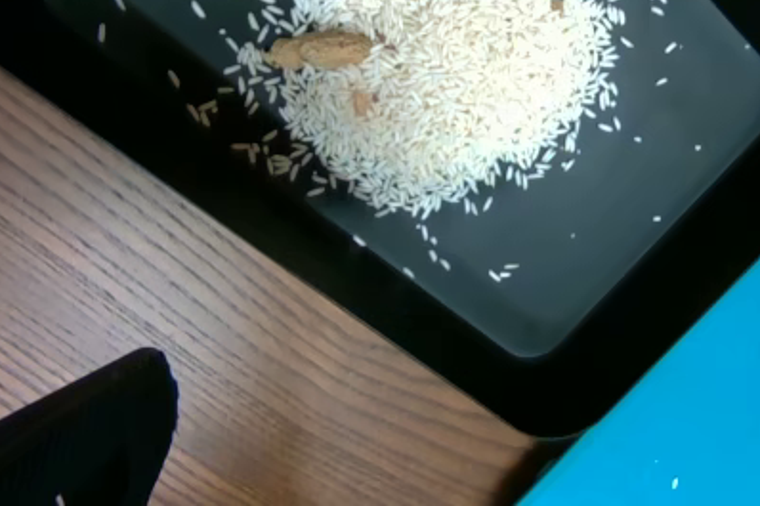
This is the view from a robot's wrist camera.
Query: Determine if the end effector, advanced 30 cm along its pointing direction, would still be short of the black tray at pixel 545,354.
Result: No.
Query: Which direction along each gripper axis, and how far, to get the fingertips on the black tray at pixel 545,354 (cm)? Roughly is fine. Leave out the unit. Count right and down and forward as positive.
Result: [3, 13, 14]
